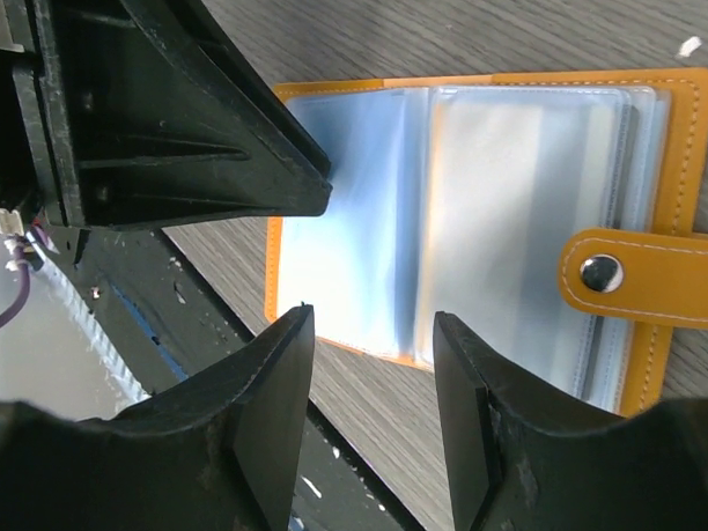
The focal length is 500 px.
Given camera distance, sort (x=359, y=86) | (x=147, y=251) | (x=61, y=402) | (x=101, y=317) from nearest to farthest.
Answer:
(x=359, y=86)
(x=147, y=251)
(x=101, y=317)
(x=61, y=402)

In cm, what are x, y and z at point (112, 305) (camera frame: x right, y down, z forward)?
(-16.0, 2.7, 34.0)

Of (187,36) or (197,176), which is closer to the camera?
(187,36)

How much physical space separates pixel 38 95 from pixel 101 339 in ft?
0.907

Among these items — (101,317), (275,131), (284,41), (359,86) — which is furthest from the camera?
(101,317)

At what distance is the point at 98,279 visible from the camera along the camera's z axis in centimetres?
34.7

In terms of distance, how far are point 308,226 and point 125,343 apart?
0.665 ft

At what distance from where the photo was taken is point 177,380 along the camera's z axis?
1.001 ft

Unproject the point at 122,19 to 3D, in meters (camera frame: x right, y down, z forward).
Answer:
(-0.057, -0.060, 0.124)

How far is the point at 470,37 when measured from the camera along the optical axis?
6.16 inches

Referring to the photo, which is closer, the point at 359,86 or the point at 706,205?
the point at 706,205

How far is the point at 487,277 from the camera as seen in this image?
156 millimetres

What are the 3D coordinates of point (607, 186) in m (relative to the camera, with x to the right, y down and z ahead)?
(0.067, -0.021, 0.129)

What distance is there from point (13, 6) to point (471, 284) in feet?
0.452

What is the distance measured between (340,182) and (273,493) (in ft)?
0.389

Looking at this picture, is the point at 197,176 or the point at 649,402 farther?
the point at 197,176

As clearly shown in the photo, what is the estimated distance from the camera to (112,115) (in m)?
0.145

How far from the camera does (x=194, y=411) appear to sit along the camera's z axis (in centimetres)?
7.6

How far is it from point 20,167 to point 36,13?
43 millimetres

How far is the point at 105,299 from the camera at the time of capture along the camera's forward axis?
1.129 ft

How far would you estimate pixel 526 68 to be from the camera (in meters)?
0.147

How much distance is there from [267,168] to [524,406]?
117mm

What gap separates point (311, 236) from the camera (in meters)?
0.201
